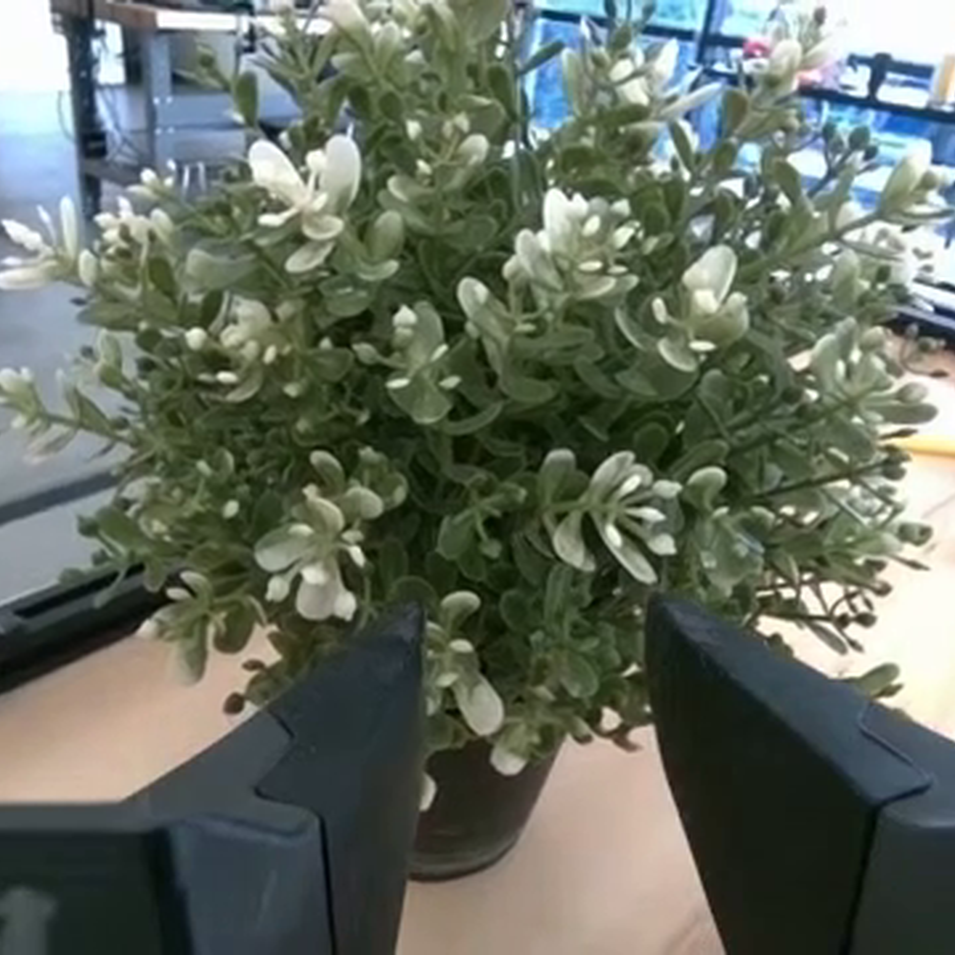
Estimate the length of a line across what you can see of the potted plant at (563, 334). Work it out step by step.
Actual span ~ 14.4 cm
Edge pixels: (167, 601), (863, 133)
Apparent span = sqrt((863 - 167)**2 + (601 - 133)**2) = 839 px
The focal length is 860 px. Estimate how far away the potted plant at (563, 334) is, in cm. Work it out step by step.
Distance from the camera = focal length * actual span / apparent span = 860 * 14.4 / 839 = 14.8 cm
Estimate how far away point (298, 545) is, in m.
0.130
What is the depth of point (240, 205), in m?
0.140
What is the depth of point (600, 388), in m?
0.139
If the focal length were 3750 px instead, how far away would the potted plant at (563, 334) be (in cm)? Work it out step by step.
Distance from the camera = focal length * actual span / apparent span = 3750 * 14.4 / 839 = 64.4 cm
